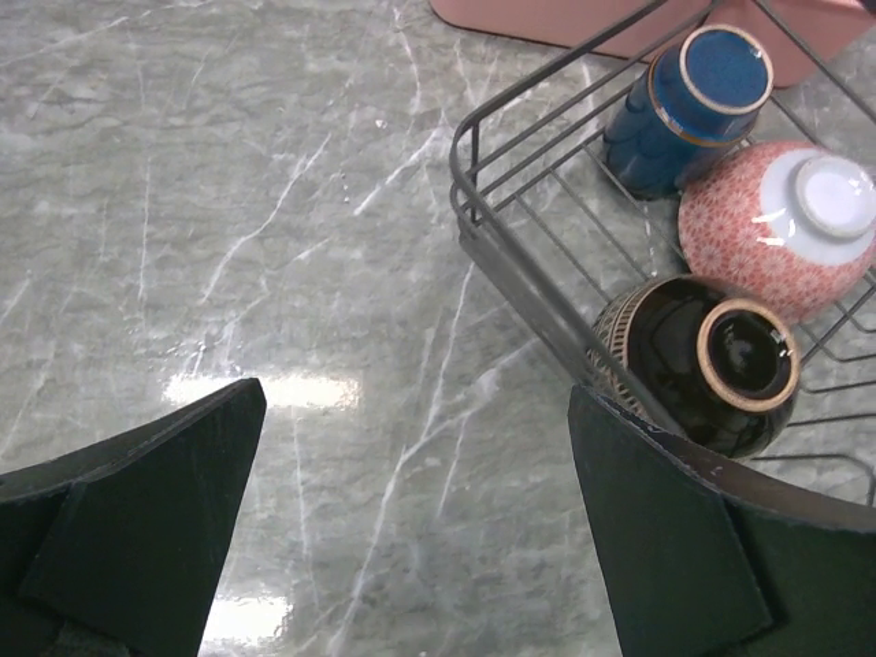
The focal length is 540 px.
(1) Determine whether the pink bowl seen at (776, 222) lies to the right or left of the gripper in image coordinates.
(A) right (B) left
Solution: (A) right
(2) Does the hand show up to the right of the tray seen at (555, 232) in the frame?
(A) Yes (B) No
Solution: (B) No
